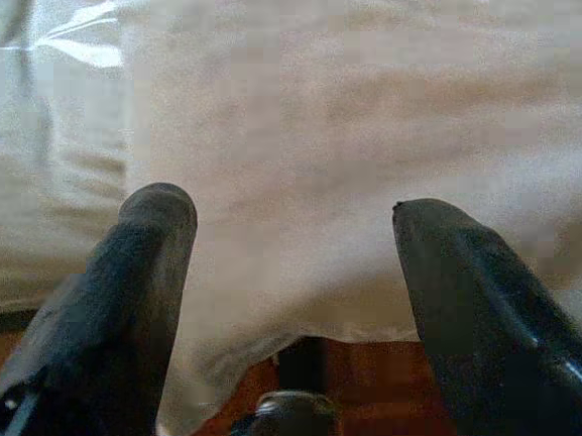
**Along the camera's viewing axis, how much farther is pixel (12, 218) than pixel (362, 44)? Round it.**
5 inches

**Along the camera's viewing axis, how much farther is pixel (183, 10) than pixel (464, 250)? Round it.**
3 inches

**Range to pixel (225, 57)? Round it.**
6 inches

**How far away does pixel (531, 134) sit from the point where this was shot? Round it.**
6 inches

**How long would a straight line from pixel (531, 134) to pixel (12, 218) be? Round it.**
13 inches

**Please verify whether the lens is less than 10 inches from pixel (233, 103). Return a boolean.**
true

